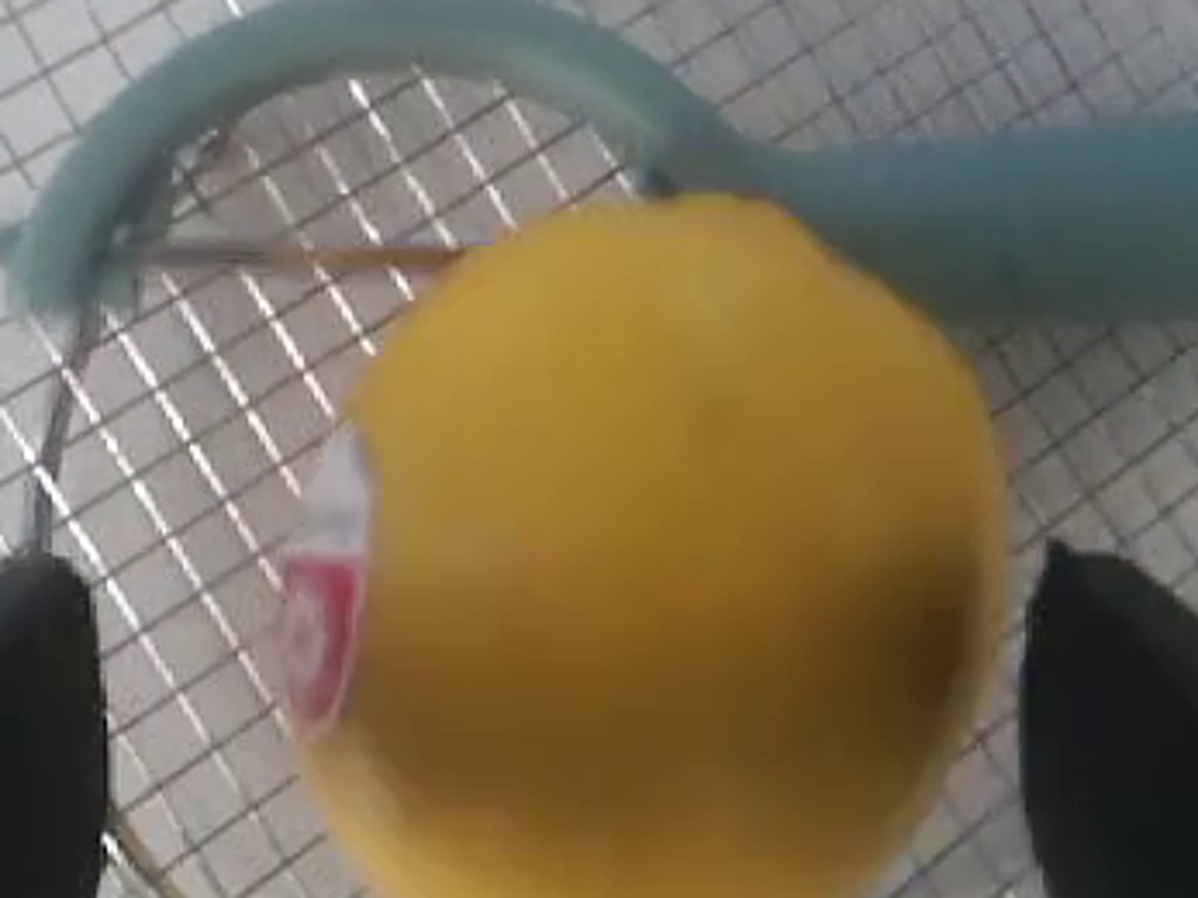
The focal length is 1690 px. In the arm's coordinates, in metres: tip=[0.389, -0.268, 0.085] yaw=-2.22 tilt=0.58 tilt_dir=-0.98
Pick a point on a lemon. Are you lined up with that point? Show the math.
Lemon: pixel (630, 809)
Where the gripper would land: (567, 676)
Error right in the image: about 0.002 m
Error up in the image: about -0.007 m
Image right, in the arm's axes = (cos(yaw), sin(yaw)) = (cos(-2.22), sin(-2.22)) = (-0.605, -0.797)
Image up, in the arm's axes = (-sin(yaw), cos(yaw)) = (0.797, -0.605)
Move = error right * image right + error up * image up = 0.002 * (-0.605, -0.797) + (-0.007) * (0.797, -0.605) = (-0.007, 0.003) m
Target = tip + move = (0.389, -0.268) + (-0.007, 0.003) = (0.382, -0.265) m
Length of the move = sqrt((-0.007)^2 + 0.003^2) = 0.008 m
Lined up (within 0.02 m)? 0.008 < 0.02, so yes
